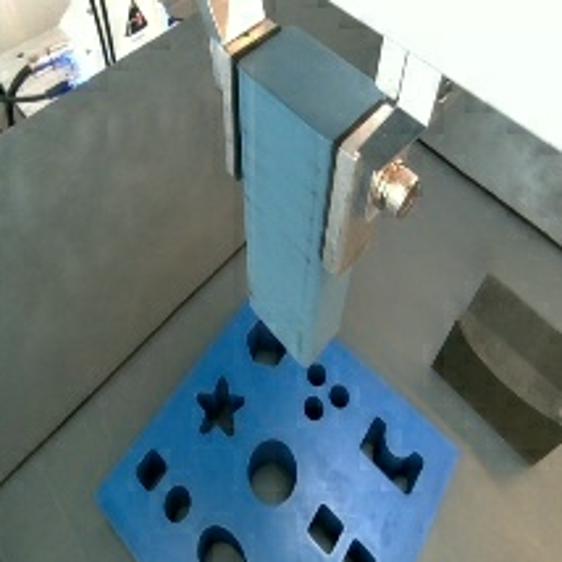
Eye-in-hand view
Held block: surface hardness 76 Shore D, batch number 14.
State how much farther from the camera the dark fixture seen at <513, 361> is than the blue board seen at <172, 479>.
The dark fixture seen at <513, 361> sits 4.7 inches further back.
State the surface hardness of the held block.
76 Shore D
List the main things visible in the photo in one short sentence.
A gripper holds a blue-grey block above a blue board with shaped holes, with a dark block with a curved surface to the right.
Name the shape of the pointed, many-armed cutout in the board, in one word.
Star
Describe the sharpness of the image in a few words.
Slightly soft and low resolution.
